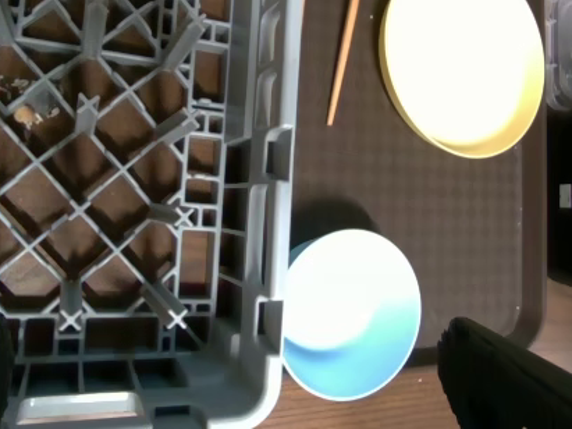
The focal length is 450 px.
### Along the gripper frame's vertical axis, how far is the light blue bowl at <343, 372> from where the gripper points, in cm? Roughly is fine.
down 20

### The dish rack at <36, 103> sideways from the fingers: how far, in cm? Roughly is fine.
left 12

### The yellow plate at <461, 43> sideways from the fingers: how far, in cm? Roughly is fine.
right 22

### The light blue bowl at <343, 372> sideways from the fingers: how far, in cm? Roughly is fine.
right 9

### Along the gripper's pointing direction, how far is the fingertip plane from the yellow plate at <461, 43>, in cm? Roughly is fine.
36

